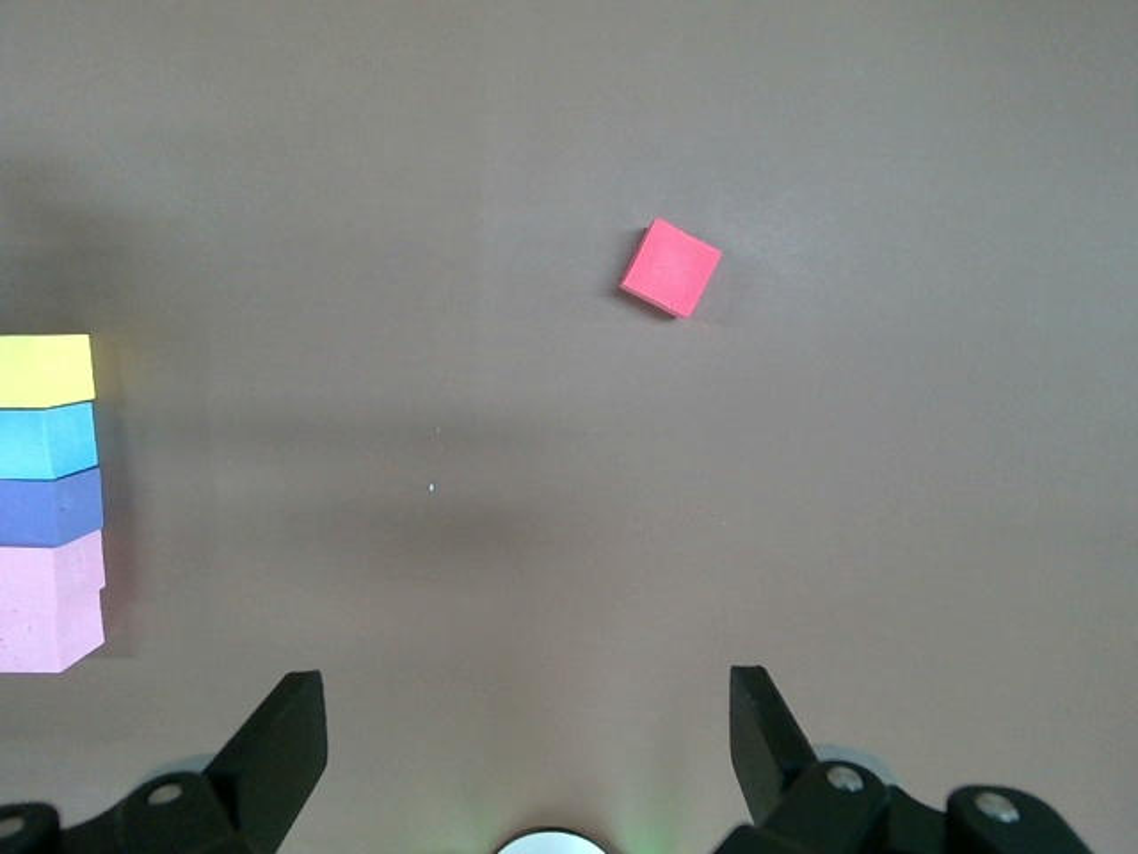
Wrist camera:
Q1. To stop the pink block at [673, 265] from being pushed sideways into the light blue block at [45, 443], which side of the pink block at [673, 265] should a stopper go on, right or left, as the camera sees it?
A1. left

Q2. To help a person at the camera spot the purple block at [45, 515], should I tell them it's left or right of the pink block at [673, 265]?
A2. left

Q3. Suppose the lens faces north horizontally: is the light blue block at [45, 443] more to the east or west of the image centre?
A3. west

